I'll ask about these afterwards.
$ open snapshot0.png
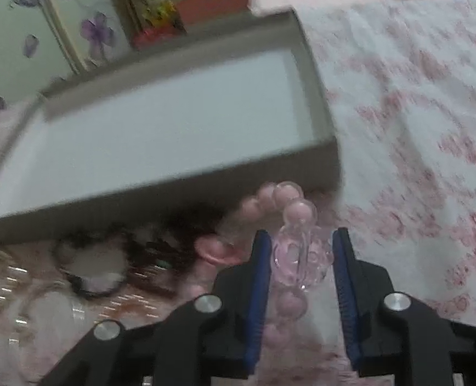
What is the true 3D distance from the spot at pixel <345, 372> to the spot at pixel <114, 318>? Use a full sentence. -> As the crow flies, the spot at pixel <345, 372> to the spot at pixel <114, 318> is 12.3 cm.
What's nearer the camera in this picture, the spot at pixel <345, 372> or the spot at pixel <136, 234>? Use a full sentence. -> From the camera's viewpoint, the closer of the spot at pixel <345, 372> and the spot at pixel <136, 234> is the spot at pixel <345, 372>.
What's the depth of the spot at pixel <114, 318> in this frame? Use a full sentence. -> Measured from the camera, the spot at pixel <114, 318> is 17.2 cm away.
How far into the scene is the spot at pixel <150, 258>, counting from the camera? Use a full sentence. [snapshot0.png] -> The image puts the spot at pixel <150, 258> at a depth of 18.8 cm.
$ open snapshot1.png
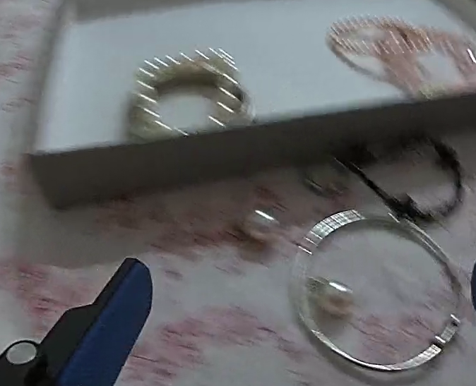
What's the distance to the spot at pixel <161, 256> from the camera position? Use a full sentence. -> The camera is separated from the spot at pixel <161, 256> by 17.9 cm.
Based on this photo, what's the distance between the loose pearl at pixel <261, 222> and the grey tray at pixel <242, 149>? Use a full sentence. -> In the real scene, the loose pearl at pixel <261, 222> and the grey tray at pixel <242, 149> are separated by 3.3 cm, point to point.
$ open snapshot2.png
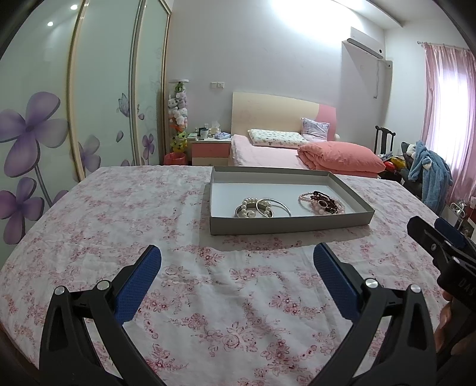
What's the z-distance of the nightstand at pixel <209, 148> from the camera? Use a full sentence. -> The camera sees the nightstand at pixel <209, 148> at a depth of 205.9 cm.
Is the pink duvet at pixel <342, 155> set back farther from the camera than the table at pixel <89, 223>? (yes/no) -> yes
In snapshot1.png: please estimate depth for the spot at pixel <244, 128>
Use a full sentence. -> Looking through the camera, the spot at pixel <244, 128> is about 17.9 cm away.
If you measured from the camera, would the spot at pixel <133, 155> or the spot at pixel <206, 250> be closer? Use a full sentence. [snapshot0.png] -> When the spot at pixel <133, 155> and the spot at pixel <206, 250> are compared by distance to the camera, the closer is the spot at pixel <206, 250>.
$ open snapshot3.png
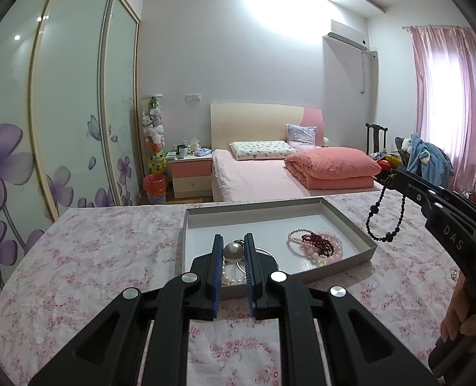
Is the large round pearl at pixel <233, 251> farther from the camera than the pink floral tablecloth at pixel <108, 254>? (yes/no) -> no
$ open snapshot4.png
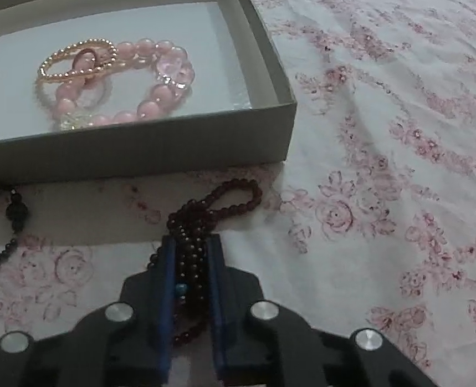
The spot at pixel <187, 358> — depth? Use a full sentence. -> In camera coordinates, the spot at pixel <187, 358> has a depth of 11.0 cm.
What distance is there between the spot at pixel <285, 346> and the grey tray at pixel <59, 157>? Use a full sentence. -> The distance separating the spot at pixel <285, 346> and the grey tray at pixel <59, 157> is roughly 11.7 cm.
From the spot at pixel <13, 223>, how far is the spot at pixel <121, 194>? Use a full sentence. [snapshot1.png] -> The actual distance between the spot at pixel <13, 223> and the spot at pixel <121, 194> is close to 5.7 cm.
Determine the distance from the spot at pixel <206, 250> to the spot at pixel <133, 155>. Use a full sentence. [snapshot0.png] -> In the real scene, the spot at pixel <206, 250> and the spot at pixel <133, 155> are separated by 12.9 cm, point to point.
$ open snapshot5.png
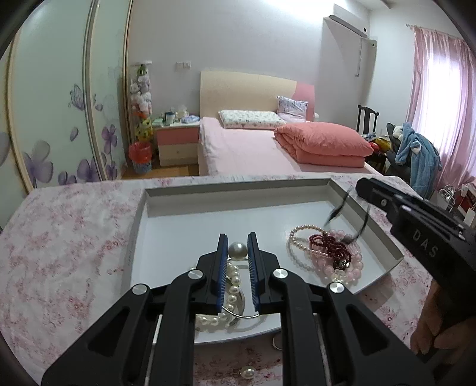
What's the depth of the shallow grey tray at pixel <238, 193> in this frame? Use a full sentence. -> From the viewpoint of this photo, the shallow grey tray at pixel <238, 193> is 28.6 cm away.
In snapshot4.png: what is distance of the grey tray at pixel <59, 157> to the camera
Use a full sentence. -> Judging by eye, the grey tray at pixel <59, 157> is 13.1 cm from the camera.
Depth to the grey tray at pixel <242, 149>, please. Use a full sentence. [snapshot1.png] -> Seen from the camera, the grey tray at pixel <242, 149> lies at a depth of 18.8 cm.
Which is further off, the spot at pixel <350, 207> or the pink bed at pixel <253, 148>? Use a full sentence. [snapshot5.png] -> Between the spot at pixel <350, 207> and the pink bed at pixel <253, 148>, the object deeper in the scene is the pink bed at pixel <253, 148>.
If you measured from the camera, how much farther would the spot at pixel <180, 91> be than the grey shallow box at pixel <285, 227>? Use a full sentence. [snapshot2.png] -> The depth gap between the grey shallow box at pixel <285, 227> and the farther spot at pixel <180, 91> is 156.9 cm.
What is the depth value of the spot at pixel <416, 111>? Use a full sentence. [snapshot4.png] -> The camera is separated from the spot at pixel <416, 111> by 18.7 cm.
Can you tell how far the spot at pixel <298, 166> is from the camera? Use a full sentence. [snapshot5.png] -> Along the camera's viewing axis, the spot at pixel <298, 166> is 117.0 cm out.
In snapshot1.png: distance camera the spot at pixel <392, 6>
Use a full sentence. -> The camera is separated from the spot at pixel <392, 6> by 32.6 cm.
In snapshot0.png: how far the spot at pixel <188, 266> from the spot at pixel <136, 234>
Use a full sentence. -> The distance from the spot at pixel <188, 266> to the spot at pixel <136, 234> is 4.8 cm.
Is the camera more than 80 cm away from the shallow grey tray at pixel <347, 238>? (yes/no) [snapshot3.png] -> no
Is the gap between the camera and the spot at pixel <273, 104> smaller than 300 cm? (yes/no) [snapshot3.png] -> yes
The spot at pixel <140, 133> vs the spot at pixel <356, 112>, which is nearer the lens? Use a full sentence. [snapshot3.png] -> Of the spot at pixel <140, 133> and the spot at pixel <356, 112>, nearest the camera position is the spot at pixel <140, 133>.
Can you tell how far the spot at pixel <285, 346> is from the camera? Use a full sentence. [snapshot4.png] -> Seen from the camera, the spot at pixel <285, 346> lies at a depth of 7.1 cm.
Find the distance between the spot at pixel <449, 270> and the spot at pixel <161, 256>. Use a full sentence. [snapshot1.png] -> From the spot at pixel <449, 270> to the spot at pixel <161, 256> it is 12.2 cm.
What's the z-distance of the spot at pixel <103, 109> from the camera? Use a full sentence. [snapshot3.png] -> The camera sees the spot at pixel <103, 109> at a depth of 113.8 cm.
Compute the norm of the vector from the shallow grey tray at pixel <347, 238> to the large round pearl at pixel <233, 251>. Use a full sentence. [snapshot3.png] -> A string stretched from the shallow grey tray at pixel <347, 238> to the large round pearl at pixel <233, 251> would measure 32.7 cm.
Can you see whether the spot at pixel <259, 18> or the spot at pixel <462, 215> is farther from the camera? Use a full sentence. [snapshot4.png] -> Checking the spot at pixel <259, 18> against the spot at pixel <462, 215>, the farther from the camera turns out to be the spot at pixel <259, 18>.
